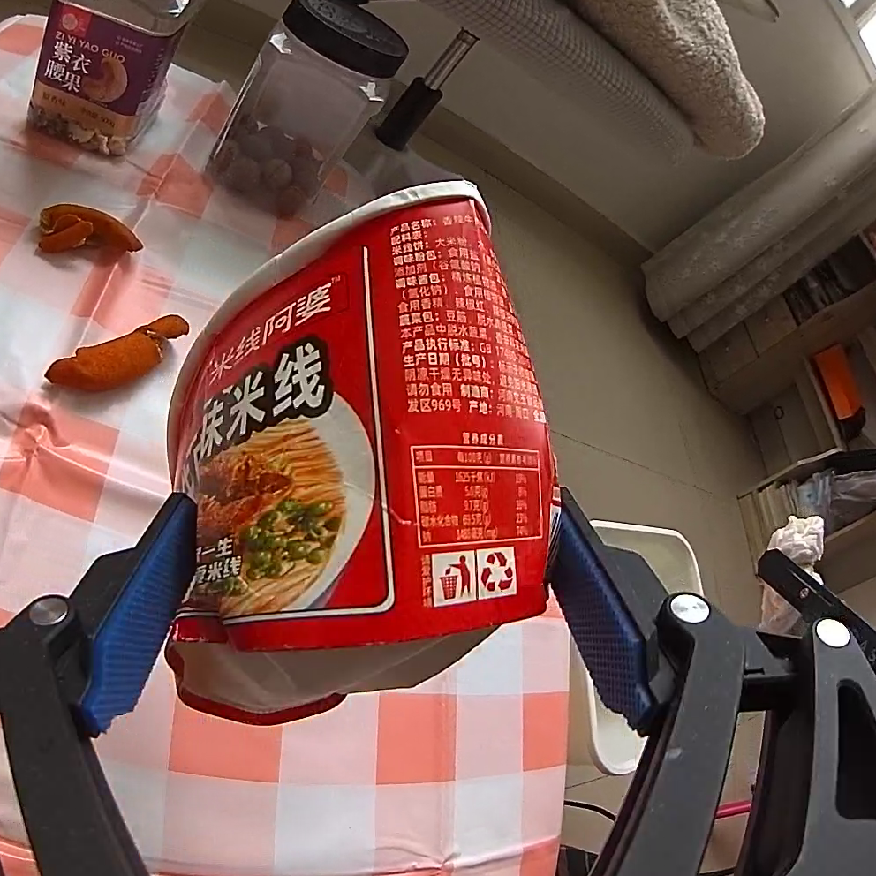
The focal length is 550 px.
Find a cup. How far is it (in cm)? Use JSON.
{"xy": [372, 422], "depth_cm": 8.9}
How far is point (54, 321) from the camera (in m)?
0.275
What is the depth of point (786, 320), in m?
1.264
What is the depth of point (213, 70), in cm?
97.5
